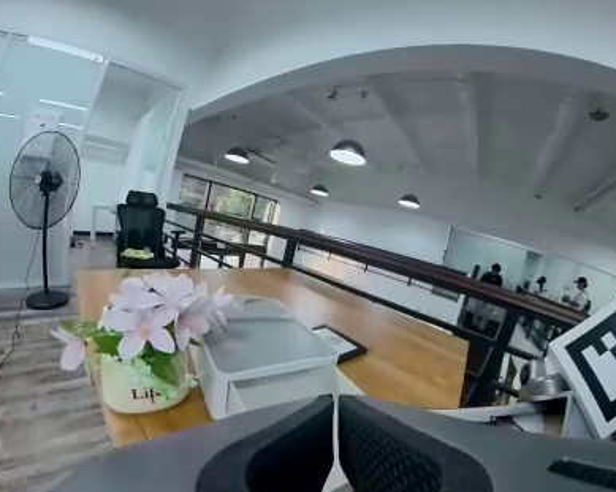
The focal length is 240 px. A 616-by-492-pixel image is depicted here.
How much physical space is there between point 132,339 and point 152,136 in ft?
11.231

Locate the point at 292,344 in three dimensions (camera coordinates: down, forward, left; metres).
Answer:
(0.160, 0.369, 0.028)

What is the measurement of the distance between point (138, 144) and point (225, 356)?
3.516 m

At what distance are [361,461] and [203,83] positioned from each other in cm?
365.4

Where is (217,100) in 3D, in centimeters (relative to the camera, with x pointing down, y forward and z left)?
(-161.3, 244.6, 99.6)

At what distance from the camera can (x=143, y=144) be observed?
2778mm

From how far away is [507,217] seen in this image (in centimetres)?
443.7

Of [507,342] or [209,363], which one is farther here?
[507,342]

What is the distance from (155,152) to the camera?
8.820 feet

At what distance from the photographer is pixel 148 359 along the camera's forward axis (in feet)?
0.696

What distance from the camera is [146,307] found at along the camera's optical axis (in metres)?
0.207

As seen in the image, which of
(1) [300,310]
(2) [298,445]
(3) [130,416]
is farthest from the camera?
(1) [300,310]

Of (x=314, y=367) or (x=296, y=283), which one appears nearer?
(x=314, y=367)

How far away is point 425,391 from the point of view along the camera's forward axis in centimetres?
41.9

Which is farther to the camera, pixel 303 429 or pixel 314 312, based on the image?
pixel 314 312

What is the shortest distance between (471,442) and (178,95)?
3562 millimetres

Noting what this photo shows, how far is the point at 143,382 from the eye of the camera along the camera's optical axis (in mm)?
237

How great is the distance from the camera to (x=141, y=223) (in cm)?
232.5

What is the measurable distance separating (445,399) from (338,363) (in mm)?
256

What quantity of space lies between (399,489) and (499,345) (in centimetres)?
112.7

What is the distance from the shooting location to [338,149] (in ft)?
10.934

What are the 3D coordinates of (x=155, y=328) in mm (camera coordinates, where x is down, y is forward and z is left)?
(78, 213, 155)

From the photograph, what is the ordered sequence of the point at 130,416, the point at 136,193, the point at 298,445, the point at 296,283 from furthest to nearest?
the point at 136,193 → the point at 296,283 → the point at 130,416 → the point at 298,445
